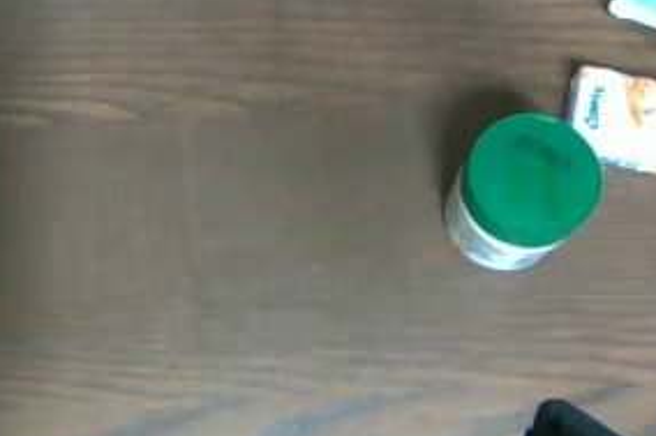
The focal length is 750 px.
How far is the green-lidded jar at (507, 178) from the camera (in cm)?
36.0
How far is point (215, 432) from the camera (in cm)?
43.1
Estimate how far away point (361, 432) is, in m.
0.42
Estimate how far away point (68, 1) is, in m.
0.53
